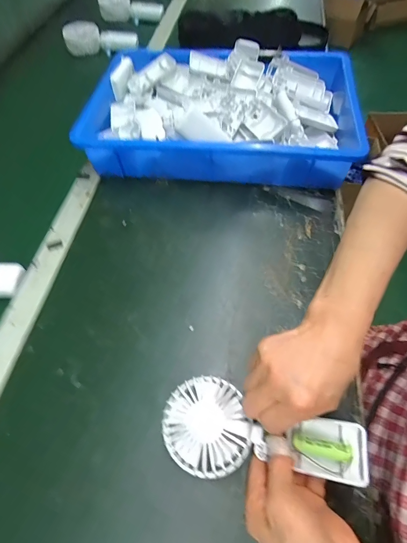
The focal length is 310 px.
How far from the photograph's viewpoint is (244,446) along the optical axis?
280mm

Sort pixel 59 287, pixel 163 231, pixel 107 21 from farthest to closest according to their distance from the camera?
pixel 107 21, pixel 163 231, pixel 59 287

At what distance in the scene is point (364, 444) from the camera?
26.0 cm

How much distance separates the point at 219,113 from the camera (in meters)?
0.48

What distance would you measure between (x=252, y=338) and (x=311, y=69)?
0.52 m

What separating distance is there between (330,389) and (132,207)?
0.38m

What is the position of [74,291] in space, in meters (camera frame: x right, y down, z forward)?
(-0.169, 0.026, 0.403)

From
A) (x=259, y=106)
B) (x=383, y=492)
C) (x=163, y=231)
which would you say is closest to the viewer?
(x=383, y=492)

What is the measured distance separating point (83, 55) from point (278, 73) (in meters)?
0.54

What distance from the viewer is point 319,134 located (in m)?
0.53

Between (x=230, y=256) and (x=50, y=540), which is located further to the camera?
(x=230, y=256)

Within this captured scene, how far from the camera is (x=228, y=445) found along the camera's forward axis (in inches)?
10.96

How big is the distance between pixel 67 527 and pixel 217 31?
3.036 feet

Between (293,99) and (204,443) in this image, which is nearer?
(204,443)

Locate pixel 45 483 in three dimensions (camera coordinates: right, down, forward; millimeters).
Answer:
(-157, 210, 305)

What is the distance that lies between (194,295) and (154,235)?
116 mm

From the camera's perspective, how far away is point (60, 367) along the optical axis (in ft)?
1.19

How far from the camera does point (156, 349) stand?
0.37 metres

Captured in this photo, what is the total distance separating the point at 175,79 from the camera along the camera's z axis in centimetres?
56.7

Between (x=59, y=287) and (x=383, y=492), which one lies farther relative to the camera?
(x=59, y=287)

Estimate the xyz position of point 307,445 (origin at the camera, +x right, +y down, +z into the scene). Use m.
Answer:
(0.093, 0.156, 0.275)

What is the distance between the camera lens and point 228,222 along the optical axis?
464 mm

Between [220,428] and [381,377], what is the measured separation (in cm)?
22.3
